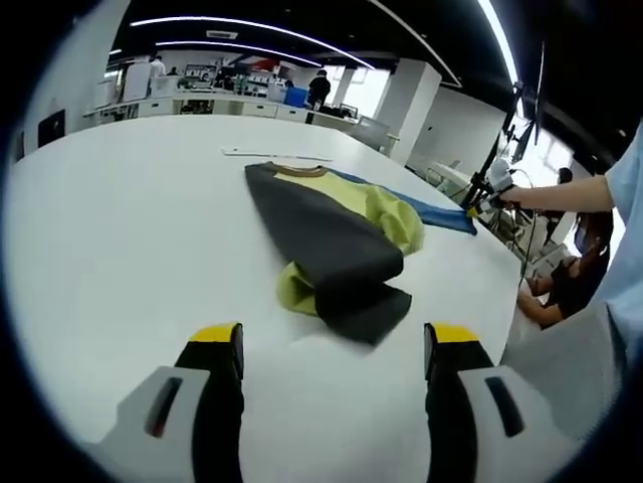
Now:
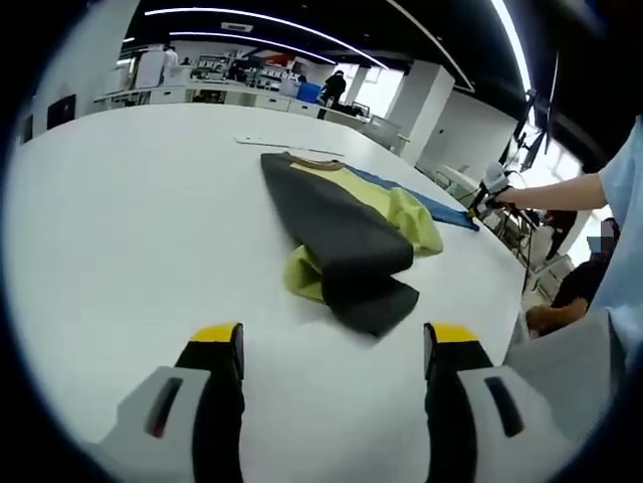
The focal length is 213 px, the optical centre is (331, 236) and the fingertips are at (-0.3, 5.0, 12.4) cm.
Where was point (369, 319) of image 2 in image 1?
[363, 327]
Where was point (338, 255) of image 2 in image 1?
[329, 268]
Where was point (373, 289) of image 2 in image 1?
[365, 297]
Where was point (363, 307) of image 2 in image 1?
[357, 317]
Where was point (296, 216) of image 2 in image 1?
[284, 230]
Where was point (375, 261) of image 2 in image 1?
[367, 271]
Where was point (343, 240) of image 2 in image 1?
[332, 253]
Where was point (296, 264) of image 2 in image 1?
[288, 281]
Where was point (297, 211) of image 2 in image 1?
[285, 225]
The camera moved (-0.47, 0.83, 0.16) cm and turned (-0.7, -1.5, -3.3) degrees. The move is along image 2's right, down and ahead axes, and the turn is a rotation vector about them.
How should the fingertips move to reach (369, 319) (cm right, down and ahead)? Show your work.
In image 1: (363, 327)
Lens distortion: small
Corrected for the turn = (363, 327) rotated by (0.7, 1.5, 3.3) degrees = (363, 326)
Shift in y = 326 − 319 = 7 px, too small to triangulate
Depth by eye ≈ 16.7 cm
Right of the camera ≈ 3.1 cm
Down from the camera ≈ 6.9 cm
From the fingertips = (right, down, depth) − fingertips = (3.1, 6.9, 16.7) − (-0.3, 5.0, 12.4) = (3.4, 1.9, 4.3) cm
Between the fingers? no
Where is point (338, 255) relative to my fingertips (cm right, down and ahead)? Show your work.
In image 1: (329, 268)
Lens distortion: small
Corrected for the turn = (329, 268) rotated by (0.7, 1.5, 3.3) degrees = (333, 265)
Shift in y = 265 − 255 = 10 px
Pixels from centre = 265 − 236 = 29 px
Depth = (focal length × move down − pixels from centre × move ahead) ÷ shift = (213 × 0.83 − 29 × 0.16) ÷ 10 = (176.79 − 4.64) ÷ 10 = 172.15 ÷ 10 = 17.2 cm
Right of the camera = (x − centre x) × depth ÷ focal length = (338 − 331) × 17.2 ÷ 213 = 0.6 cm
Down from the camera = (y − centre y) × depth ÷ focal length = (255 − 236) × 17.2 ÷ 213 = 1.5 cm
From the fingertips = (right, down, depth) − fingertips = (0.6, 1.5, 17.2) − (-0.3, 5.0, 12.4) = (0.9, -3.5, 4.8) cm
Between the fingers? no
